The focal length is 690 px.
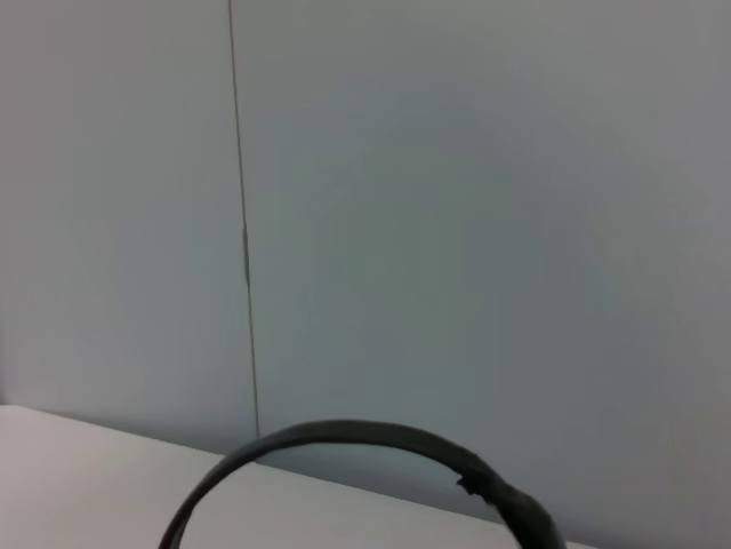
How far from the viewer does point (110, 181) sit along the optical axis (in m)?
0.691

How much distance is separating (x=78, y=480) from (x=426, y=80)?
428 mm

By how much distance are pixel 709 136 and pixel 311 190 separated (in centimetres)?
29.6

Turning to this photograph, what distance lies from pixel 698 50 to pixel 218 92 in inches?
15.06

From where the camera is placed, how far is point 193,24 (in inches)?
24.10

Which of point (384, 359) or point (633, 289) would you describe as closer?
point (633, 289)

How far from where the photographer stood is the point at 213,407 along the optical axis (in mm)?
661

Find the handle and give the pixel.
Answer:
(344, 439)

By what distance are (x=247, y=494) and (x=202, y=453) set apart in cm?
11.2

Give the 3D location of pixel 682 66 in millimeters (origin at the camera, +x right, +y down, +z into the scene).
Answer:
(183, -124, 413)

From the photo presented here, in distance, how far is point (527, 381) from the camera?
491 millimetres

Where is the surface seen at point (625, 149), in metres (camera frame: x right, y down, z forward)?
(0.158, -0.079, 0.436)

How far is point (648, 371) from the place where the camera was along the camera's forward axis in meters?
0.447

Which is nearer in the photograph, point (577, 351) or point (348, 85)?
point (577, 351)

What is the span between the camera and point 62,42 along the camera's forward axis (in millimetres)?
697

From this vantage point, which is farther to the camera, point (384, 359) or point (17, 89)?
point (17, 89)

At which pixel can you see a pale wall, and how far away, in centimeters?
[480,229], 49.5 centimeters

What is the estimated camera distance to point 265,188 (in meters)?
0.595

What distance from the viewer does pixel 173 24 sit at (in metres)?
0.624
